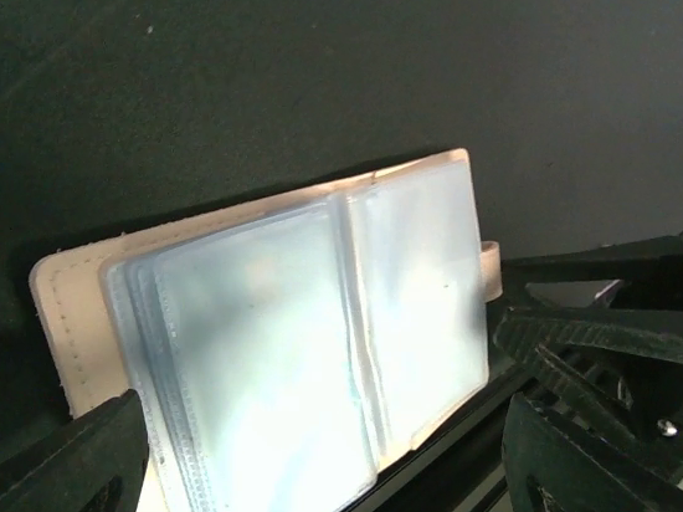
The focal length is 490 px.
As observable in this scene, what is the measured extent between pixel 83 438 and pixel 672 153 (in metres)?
0.477

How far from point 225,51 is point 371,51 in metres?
0.056

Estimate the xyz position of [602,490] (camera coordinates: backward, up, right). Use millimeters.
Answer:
(-64, -30, 34)

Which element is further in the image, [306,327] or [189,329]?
[306,327]

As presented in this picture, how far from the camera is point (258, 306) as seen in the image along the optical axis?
0.125 meters

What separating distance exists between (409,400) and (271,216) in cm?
8.7

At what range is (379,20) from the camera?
160mm

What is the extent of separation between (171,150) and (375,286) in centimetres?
7.3

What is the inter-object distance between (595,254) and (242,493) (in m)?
0.166

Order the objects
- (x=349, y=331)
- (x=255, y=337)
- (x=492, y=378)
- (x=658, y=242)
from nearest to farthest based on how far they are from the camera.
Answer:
(x=255, y=337), (x=349, y=331), (x=658, y=242), (x=492, y=378)

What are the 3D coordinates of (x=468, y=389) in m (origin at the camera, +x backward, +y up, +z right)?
(-0.200, -0.054, 0.052)

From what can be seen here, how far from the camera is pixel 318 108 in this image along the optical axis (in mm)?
144

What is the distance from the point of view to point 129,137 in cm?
10.7

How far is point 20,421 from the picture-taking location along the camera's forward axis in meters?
0.096

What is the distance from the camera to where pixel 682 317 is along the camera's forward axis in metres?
0.165

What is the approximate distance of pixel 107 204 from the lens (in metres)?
0.105

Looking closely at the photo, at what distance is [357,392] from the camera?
15.2cm

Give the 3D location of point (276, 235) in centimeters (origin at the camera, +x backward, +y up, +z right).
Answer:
(-12.7, 0.5, -1.7)

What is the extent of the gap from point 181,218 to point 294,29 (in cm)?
6.3

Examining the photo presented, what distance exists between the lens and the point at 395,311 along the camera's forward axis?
6.38 inches

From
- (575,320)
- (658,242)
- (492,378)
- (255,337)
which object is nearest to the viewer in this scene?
(255,337)

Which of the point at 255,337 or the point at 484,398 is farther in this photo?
the point at 484,398

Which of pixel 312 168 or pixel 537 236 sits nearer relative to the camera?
pixel 312 168
